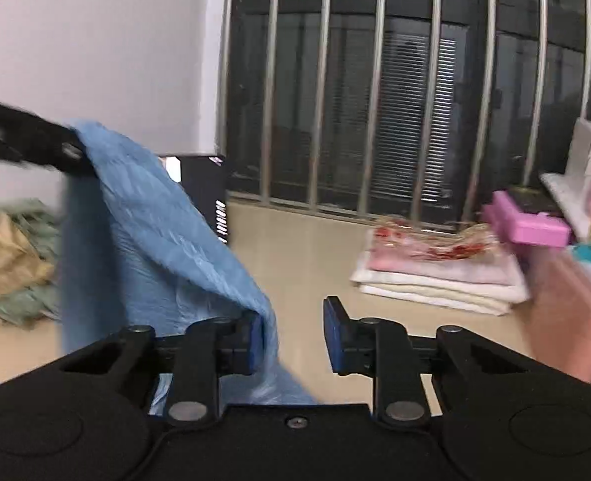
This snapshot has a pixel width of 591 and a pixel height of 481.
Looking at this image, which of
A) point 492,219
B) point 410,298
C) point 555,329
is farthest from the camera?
point 492,219

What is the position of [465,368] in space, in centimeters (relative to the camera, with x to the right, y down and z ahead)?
(3.4, 2.6, 6.6)

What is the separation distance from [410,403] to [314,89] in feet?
2.91

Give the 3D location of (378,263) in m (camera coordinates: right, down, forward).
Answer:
(0.131, 0.037, 0.578)

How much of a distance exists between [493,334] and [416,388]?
511mm

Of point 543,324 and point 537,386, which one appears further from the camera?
point 543,324

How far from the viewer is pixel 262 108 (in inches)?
36.39

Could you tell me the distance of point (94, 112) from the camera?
2.109 feet

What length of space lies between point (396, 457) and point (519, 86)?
2.995 feet

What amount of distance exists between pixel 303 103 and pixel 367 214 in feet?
1.04

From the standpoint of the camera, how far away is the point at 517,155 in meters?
0.74

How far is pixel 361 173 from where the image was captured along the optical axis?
89.6 cm

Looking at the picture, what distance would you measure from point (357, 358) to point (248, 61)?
968 mm

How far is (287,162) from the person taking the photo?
0.94 m

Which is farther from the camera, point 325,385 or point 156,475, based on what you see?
point 325,385

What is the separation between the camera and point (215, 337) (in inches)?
3.38

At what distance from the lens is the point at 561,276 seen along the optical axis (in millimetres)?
391

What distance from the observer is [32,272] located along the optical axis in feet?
1.37

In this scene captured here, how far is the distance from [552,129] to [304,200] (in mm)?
652

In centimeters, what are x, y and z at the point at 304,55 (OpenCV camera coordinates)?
(2.4, -45.8, 84.2)

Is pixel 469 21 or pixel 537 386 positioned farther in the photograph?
pixel 469 21

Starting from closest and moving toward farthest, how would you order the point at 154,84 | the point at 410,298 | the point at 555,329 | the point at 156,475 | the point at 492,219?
the point at 156,475 → the point at 555,329 → the point at 410,298 → the point at 492,219 → the point at 154,84

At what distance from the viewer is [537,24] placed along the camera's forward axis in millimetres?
628
